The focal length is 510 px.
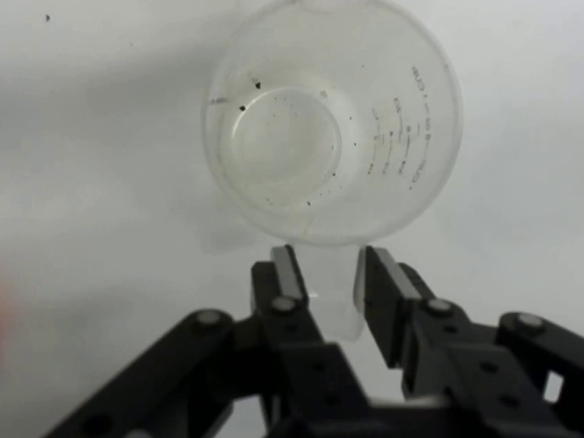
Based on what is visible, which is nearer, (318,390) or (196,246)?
(318,390)

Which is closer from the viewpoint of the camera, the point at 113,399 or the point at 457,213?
the point at 113,399

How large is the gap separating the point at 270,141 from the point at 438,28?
4.91 inches

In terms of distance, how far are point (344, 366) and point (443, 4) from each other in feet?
0.829

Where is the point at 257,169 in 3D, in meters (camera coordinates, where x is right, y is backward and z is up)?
(-0.017, -0.242, 0.024)

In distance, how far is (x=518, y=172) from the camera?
0.991 feet

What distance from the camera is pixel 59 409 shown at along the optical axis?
261 mm

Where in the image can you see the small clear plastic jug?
(331,119)

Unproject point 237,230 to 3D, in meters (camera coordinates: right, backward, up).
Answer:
(-0.030, -0.275, -0.006)

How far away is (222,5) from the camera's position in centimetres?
27.2

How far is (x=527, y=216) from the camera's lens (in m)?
0.303

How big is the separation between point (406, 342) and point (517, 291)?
0.611 ft

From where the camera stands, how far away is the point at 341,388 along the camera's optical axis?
0.307ft

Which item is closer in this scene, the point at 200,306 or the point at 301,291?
the point at 301,291

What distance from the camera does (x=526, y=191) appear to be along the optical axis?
30.3 cm

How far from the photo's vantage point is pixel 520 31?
302 millimetres

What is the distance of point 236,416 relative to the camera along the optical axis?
0.906 feet

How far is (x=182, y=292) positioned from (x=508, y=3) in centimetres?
24.0
